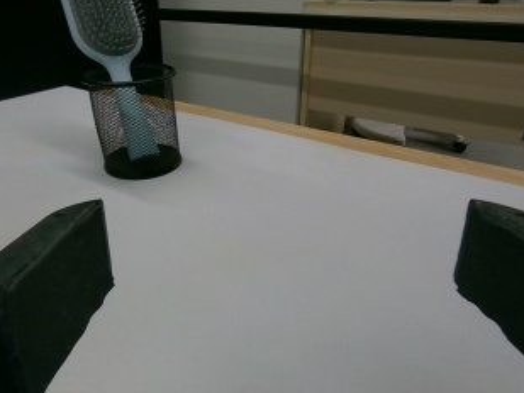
How wide does the hand have to open to take the cup at 133,105? Round it. Tell me briefly.
Around 8 centimetres across.
